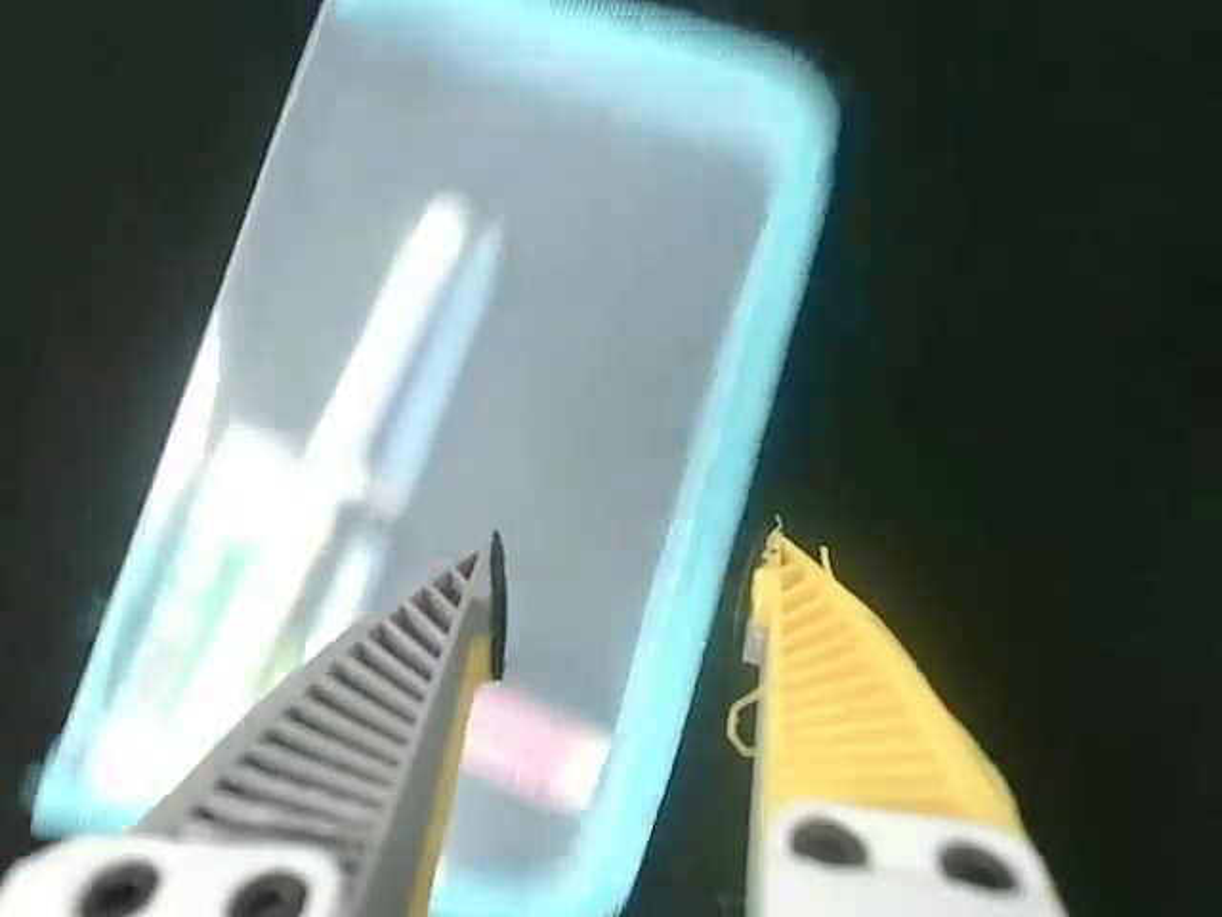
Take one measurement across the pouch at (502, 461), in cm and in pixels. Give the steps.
True span ~ 14.8 cm
Opposite edges: (190, 375), (735, 525)
Span in pixels = sqrt((735 - 190)**2 + (525 - 375)**2) = 565 px
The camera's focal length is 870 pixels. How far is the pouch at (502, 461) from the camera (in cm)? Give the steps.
Distance = focal length * true span / span in pixels = 870 * 14.8 / 565 = 22.8 cm
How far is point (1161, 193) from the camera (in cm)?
23.4
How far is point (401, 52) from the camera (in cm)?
24.7
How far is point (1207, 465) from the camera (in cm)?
21.6
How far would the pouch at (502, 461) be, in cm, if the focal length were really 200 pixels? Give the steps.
Distance = focal length * true span / span in pixels = 200 * 14.8 / 565 = 5.2 cm
